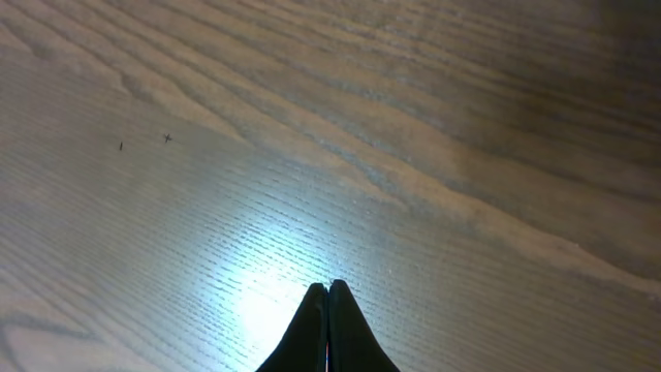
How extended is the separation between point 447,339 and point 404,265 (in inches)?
1.97

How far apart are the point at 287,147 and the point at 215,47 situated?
0.263 feet

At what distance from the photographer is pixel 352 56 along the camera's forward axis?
0.640 feet

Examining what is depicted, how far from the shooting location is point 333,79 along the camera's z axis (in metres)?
0.199

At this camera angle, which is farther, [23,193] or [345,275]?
[23,193]

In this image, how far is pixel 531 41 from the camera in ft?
0.573

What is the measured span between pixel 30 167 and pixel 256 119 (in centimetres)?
18.9

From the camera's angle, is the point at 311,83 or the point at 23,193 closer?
the point at 311,83

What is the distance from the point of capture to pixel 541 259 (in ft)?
0.594

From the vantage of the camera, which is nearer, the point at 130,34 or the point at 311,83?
the point at 311,83

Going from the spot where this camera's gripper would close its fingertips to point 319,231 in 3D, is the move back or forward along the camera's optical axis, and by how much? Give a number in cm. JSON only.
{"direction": "forward", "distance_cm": 11.2}

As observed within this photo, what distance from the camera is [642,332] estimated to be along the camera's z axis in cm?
17.3

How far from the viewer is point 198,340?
9.10 inches

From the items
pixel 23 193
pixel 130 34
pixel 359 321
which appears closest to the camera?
pixel 359 321

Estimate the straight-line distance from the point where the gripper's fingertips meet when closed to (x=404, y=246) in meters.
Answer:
0.111

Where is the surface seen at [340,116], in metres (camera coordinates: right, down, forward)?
(0.008, -0.040, 0.199)

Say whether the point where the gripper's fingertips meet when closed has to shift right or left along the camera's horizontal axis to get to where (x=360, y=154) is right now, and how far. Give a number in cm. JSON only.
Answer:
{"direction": "right", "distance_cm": 2.0}

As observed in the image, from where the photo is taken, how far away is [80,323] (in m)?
0.253

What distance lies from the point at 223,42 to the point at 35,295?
24.5 centimetres

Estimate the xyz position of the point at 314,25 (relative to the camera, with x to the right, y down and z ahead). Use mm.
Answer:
(-8, -95, 198)

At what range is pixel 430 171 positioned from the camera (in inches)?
7.49

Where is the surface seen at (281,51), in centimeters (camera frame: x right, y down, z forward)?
(-2.8, -8.1, 20.4)

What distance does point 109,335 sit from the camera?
9.76 inches

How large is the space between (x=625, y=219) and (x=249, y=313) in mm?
222

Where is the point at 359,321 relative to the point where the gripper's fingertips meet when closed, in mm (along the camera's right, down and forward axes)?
(7, -6, -25)

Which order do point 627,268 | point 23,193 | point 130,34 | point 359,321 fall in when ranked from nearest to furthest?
1. point 359,321
2. point 627,268
3. point 130,34
4. point 23,193

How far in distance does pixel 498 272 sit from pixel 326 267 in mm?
98
